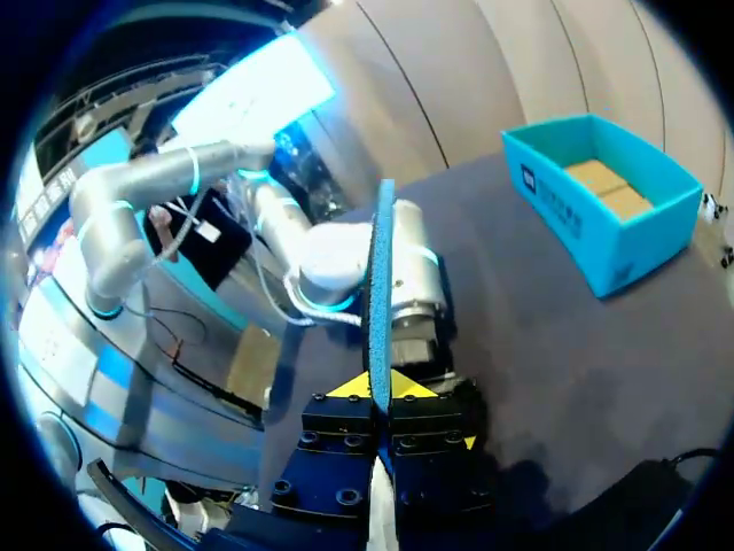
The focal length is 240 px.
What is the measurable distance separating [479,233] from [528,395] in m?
0.328

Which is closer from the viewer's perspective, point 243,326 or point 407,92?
point 407,92

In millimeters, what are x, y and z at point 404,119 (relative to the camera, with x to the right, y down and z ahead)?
(154, -1170, 1455)

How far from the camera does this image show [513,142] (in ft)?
1.218

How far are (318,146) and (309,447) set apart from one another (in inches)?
83.93

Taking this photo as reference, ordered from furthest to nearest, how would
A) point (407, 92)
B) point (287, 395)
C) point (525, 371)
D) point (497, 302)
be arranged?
1. point (407, 92)
2. point (287, 395)
3. point (497, 302)
4. point (525, 371)

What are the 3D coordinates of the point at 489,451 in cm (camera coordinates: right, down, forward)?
(13.0, 20.8, 22.2)

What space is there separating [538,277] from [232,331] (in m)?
2.575

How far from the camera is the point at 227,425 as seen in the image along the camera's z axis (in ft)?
1.854

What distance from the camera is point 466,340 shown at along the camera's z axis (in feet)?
1.114

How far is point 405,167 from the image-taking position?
179.6 centimetres

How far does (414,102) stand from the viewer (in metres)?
1.326

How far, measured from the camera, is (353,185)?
205.7cm

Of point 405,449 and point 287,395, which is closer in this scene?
point 405,449

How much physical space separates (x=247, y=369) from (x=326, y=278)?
6.674 ft

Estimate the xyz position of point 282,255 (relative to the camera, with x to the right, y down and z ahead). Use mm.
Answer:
(-181, -49, 410)

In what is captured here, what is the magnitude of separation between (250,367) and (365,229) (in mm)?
2015

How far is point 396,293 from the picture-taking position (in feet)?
0.985

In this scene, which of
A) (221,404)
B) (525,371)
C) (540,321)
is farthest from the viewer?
(221,404)

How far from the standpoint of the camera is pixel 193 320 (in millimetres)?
1711

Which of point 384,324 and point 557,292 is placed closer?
point 384,324

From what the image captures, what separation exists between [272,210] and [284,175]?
5.789 feet

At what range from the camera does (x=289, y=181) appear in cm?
190.4
